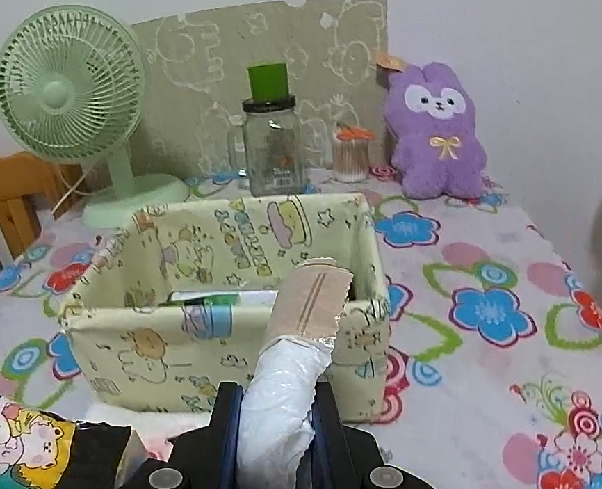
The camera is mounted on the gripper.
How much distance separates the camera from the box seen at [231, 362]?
About 9.2 inches.
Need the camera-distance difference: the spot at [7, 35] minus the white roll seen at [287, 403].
Approximately 19.0 inches.
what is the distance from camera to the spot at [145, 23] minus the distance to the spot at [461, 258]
That's about 6.7 inches.
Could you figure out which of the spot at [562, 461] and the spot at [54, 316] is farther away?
The spot at [54, 316].
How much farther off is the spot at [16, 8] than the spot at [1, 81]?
Just about 5.4 inches.
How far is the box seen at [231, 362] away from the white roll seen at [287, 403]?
About 5.6 inches.
